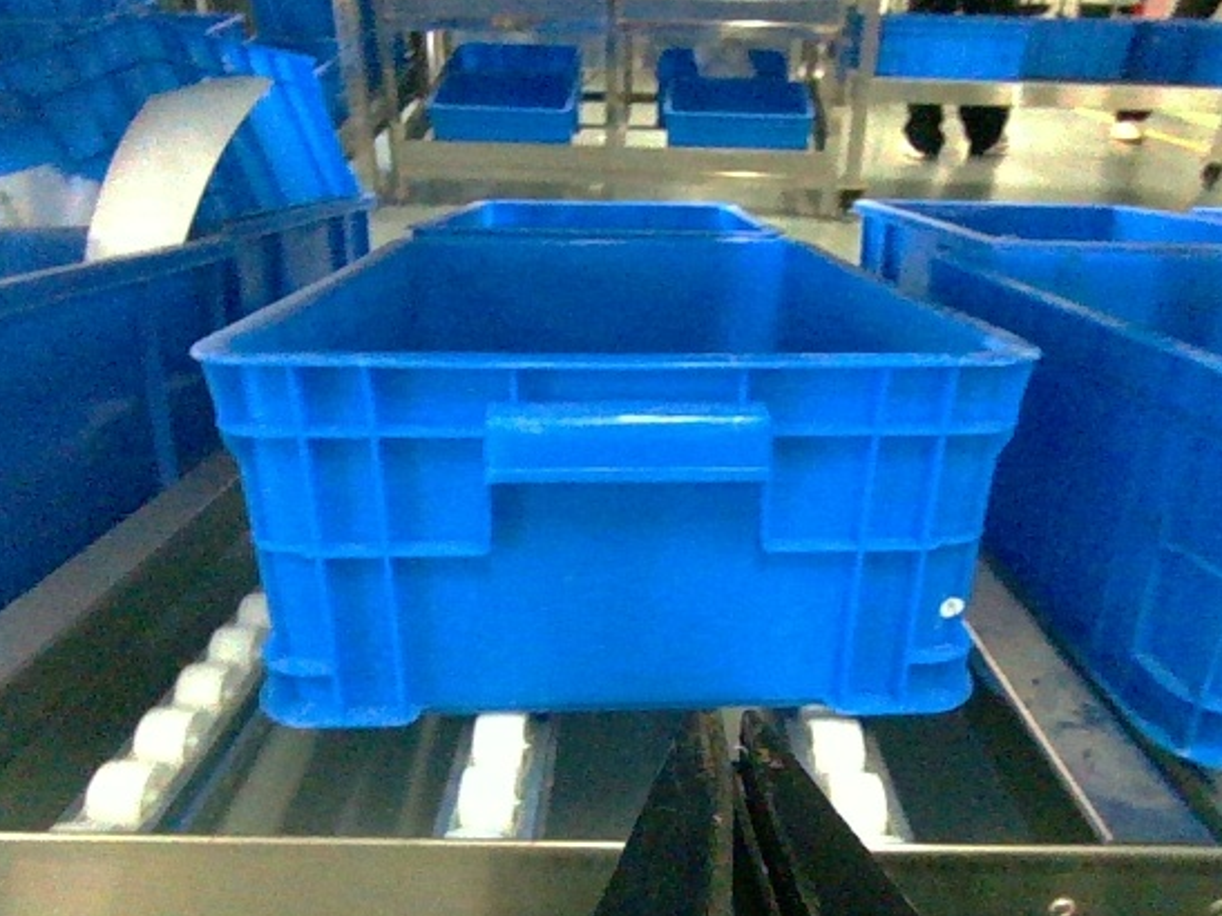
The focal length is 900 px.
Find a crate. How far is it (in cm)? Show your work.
Pixel: (682, 470)
Edge pixels: (247, 485), (993, 466)
Apparent span = √((993 - 247)² + (485 - 466)²) = 746 px
Actual span ≈ 29.0 cm
Distance from the camera = focal length × actual span / apparent span = 900 × 29.0 / 746 = 35.0 cm
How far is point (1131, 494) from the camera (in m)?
0.395
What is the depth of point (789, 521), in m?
0.356
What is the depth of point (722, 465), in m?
0.326
